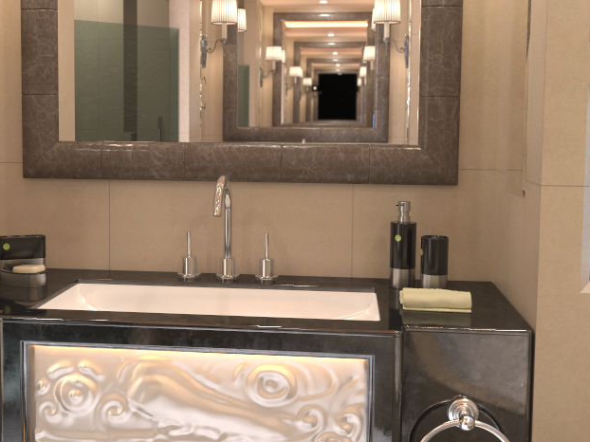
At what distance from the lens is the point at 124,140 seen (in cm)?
216

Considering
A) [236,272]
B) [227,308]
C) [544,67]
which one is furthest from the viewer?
[236,272]

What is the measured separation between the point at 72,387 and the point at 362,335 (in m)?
0.61

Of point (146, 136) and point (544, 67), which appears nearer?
point (544, 67)

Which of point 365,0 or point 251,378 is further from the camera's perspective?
point 365,0

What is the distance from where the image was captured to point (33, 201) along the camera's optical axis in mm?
2220

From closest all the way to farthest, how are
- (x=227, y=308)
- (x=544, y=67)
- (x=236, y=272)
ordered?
1. (x=544, y=67)
2. (x=227, y=308)
3. (x=236, y=272)

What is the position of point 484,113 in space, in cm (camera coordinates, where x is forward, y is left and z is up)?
(212, -47, 27)

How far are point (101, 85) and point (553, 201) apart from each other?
1.16 metres

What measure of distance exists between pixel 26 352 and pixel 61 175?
2.00 feet

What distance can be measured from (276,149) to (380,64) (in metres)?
0.34

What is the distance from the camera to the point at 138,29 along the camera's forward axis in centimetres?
213

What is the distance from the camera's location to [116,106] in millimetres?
2155

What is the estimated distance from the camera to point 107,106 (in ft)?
7.07

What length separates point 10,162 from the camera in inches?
87.1

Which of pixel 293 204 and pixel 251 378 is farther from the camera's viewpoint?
pixel 293 204

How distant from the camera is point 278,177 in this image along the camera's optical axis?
7.01ft

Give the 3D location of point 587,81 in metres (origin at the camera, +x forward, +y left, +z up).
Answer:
(1.61, -0.55, 0.27)

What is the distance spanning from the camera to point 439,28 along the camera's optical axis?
6.76ft

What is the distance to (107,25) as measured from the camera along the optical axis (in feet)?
6.99

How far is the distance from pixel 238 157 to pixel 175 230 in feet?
0.86

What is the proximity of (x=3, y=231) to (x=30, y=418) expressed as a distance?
2.18ft

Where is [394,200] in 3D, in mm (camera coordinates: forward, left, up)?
(2157, -251, 53)
